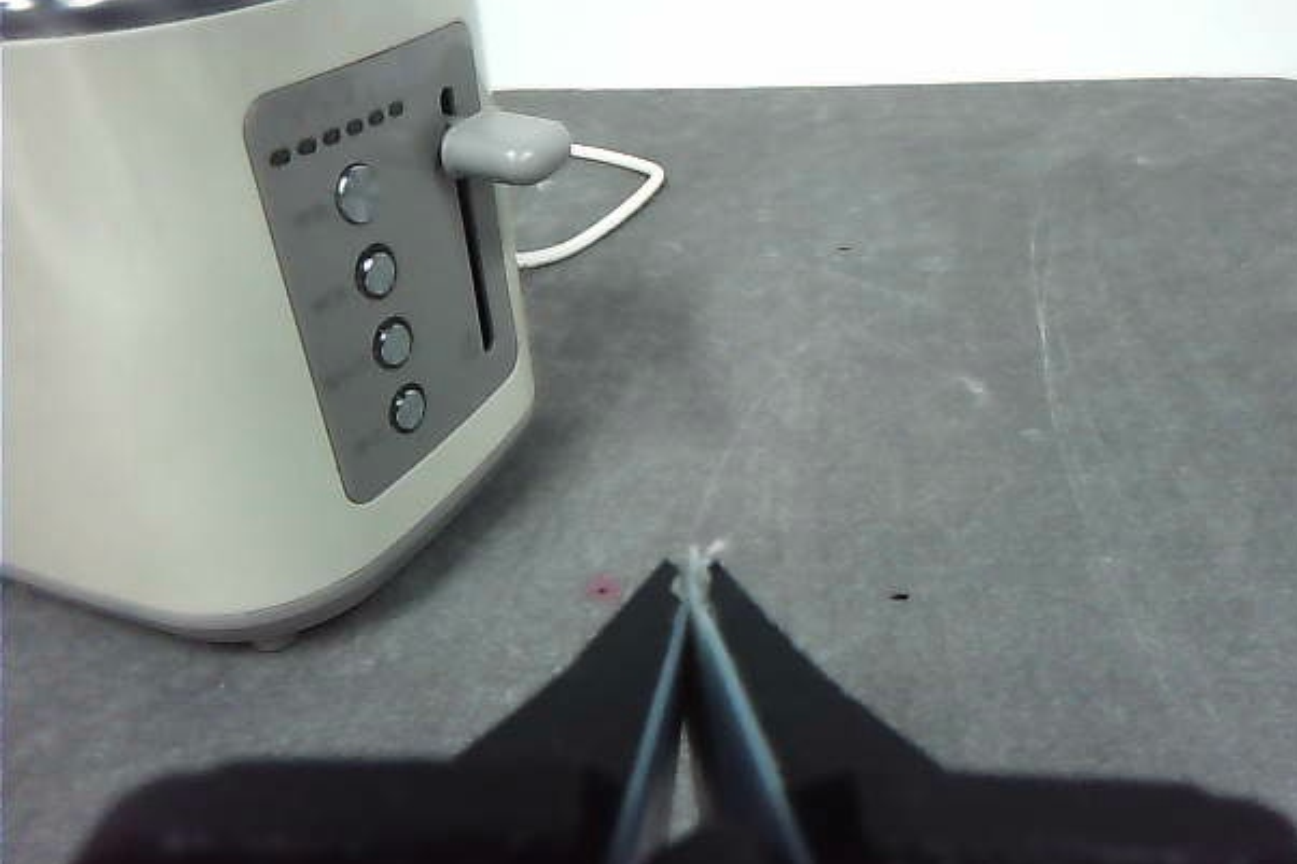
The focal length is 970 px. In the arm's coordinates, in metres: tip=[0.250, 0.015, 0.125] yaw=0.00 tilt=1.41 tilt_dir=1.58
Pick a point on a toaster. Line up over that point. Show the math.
Toaster: pixel (216, 289)
Spot straight below the gripper: below the image
Error right in the image ≈ -0.107 m
Error up in the image ≈ 0.091 m
Image right, in the arm's axes = (cos(yaw), sin(yaw)) = (cos(0.00), sin(0.00)) = (1.000, 0.000)
Image up, in the arm's axes = (-sin(yaw), cos(yaw)) = (0.000, 1.000)
Move = error right · image right + error up · image up = -0.107 · (1.000, 0.000) + 0.091 · (0.000, 1.000) = (-0.107, 0.091) m
Goal = tip + move = (0.250, 0.015) + (-0.107, 0.091) = (0.143, 0.106) m
Length of the move = √((-0.107)² + 0.091²) = 0.140 m
Lined up before the move (within 0.02 m)? 0.140 ≥ 0.02, so no
